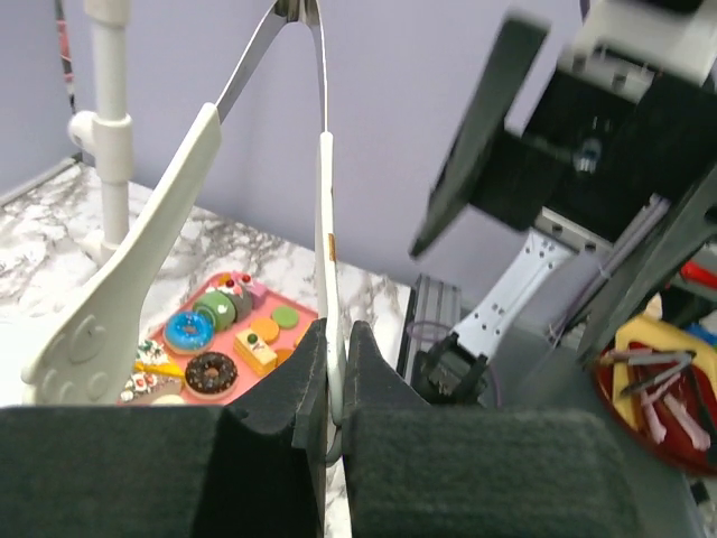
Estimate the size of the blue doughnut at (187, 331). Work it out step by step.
Real size ≈ 6.6 cm
Edges: (164, 332), (213, 332)
Size in pixels = 213 - 164 = 49 px
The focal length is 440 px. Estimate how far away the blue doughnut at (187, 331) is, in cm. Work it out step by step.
Distance from the camera = focal length * real size / size in pixels = 440 * 6.6 / 49 = 59.3 cm
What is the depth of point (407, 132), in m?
0.737
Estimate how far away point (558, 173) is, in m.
0.229
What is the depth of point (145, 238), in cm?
14.2
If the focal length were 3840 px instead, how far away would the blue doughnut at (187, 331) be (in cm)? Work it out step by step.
Distance from the camera = focal length * real size / size in pixels = 3840 * 6.6 / 49 = 517.2 cm
